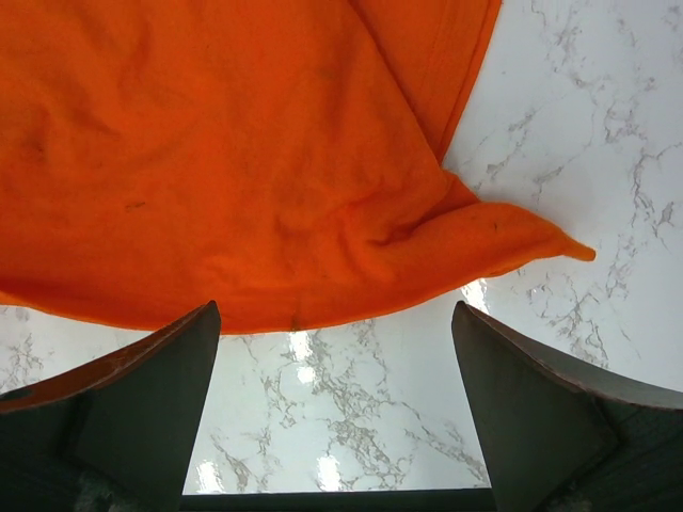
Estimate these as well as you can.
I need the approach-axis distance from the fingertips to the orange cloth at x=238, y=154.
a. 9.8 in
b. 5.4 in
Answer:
b.
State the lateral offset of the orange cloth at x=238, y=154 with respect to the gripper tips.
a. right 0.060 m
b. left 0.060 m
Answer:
b.
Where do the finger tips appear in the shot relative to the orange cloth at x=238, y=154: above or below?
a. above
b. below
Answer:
b.
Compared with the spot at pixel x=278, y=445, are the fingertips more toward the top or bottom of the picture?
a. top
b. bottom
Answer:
a.
